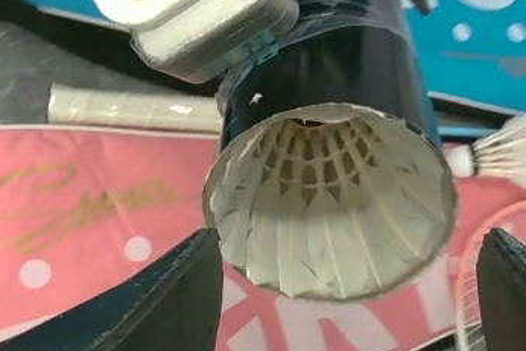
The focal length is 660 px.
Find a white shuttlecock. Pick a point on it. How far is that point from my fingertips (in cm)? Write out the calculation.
Where the fingertips would meet: at (350, 240), depth ≈ 15.0 cm
White shuttlecock: at (330, 195), depth ≈ 19.6 cm
Ahead = object depth − fingertip depth = 19.6 − 15.0 = 4.6 cm
Right of the fingertips ≈ -0.6 cm
Down from the fingertips ≈ -0.8 cm
Distance = √(ahead² + right² + down²) = √(4.6² + (-0.6)² + (-0.8)²) = 4.7 cm
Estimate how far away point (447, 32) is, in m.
0.597
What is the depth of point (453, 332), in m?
0.533
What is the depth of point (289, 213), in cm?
19.2
